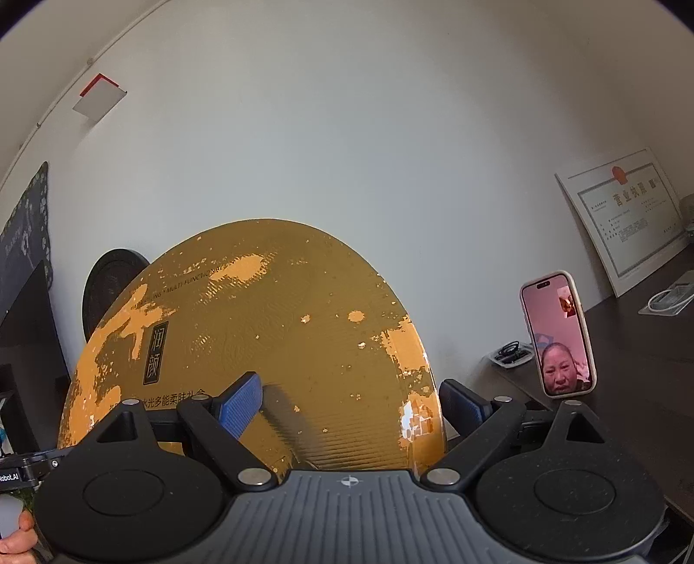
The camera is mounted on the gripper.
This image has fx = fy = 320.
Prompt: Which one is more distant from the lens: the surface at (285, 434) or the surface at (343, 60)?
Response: surface at (343, 60)

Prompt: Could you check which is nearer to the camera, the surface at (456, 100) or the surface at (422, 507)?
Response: surface at (422, 507)

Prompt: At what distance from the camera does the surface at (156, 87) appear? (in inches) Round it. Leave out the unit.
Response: 29

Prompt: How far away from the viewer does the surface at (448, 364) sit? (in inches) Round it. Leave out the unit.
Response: 25

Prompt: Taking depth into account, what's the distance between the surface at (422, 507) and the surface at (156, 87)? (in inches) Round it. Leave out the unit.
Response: 47

